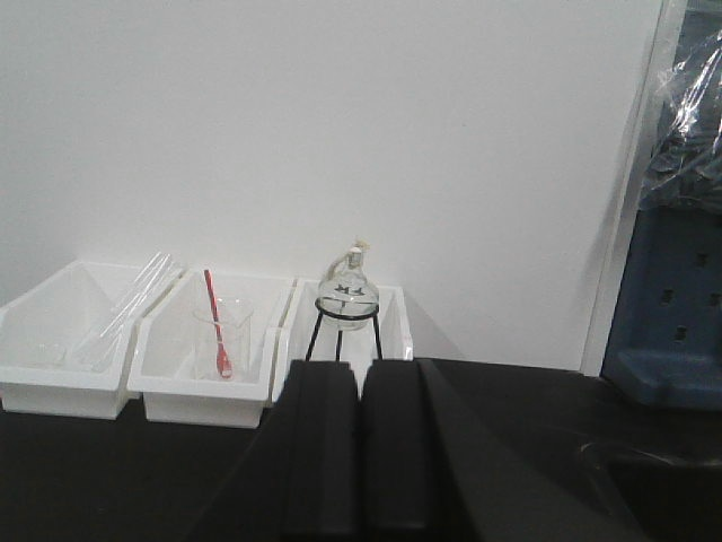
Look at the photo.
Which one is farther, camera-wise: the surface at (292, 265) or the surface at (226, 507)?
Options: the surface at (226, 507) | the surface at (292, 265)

the surface at (292, 265)

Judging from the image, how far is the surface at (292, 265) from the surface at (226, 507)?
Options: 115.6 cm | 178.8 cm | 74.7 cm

74.7 cm

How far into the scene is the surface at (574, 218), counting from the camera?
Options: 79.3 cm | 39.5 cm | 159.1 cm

79.3 cm

